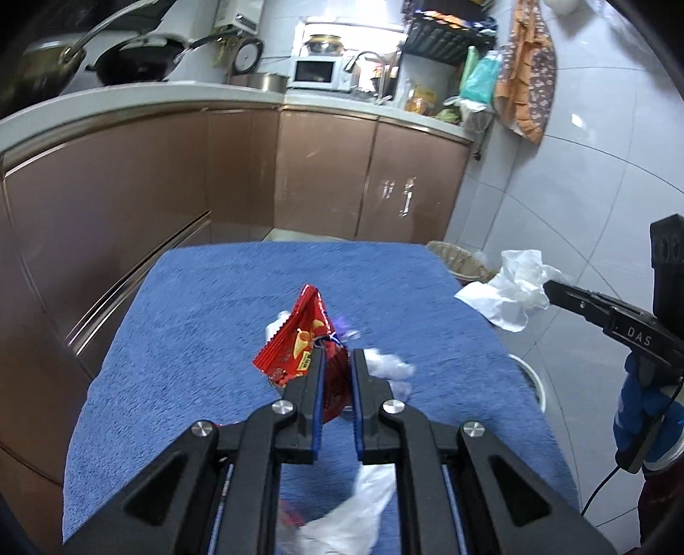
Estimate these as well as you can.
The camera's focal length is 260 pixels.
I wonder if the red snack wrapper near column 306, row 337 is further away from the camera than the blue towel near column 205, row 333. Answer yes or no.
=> no
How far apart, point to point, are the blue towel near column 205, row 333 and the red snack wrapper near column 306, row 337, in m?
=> roughly 0.230 metres
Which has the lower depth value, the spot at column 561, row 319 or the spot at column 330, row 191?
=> the spot at column 561, row 319
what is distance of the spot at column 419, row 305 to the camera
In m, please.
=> roughly 0.421 metres
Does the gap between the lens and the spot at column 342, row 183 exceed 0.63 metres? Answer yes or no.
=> yes
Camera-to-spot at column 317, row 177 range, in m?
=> roughly 1.190 metres
